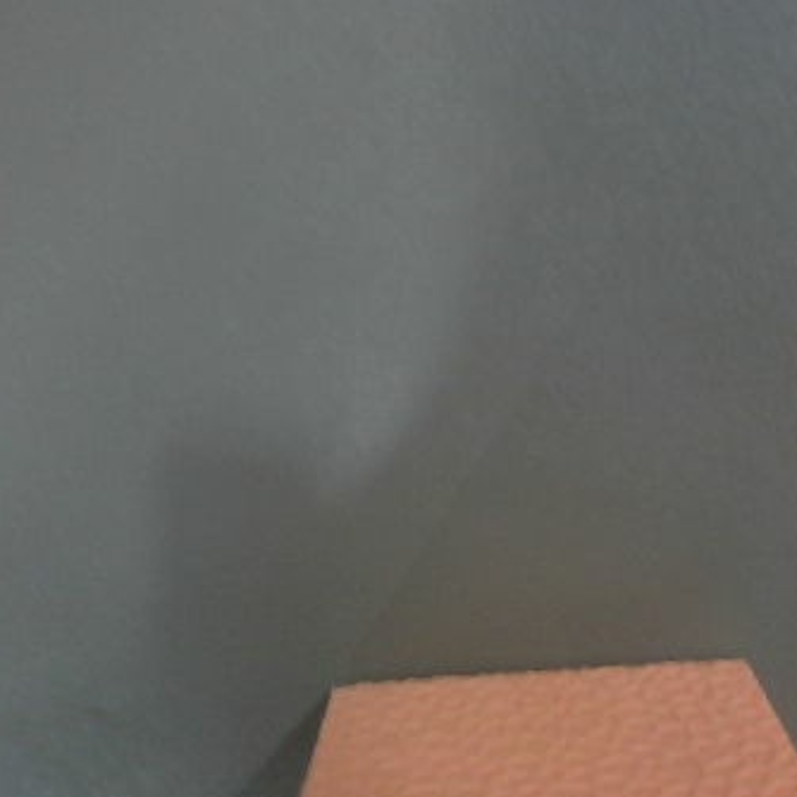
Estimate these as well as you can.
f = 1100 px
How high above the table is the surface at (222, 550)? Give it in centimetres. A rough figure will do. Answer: About 0 centimetres.
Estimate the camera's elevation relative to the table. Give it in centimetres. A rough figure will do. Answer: About 15 centimetres.
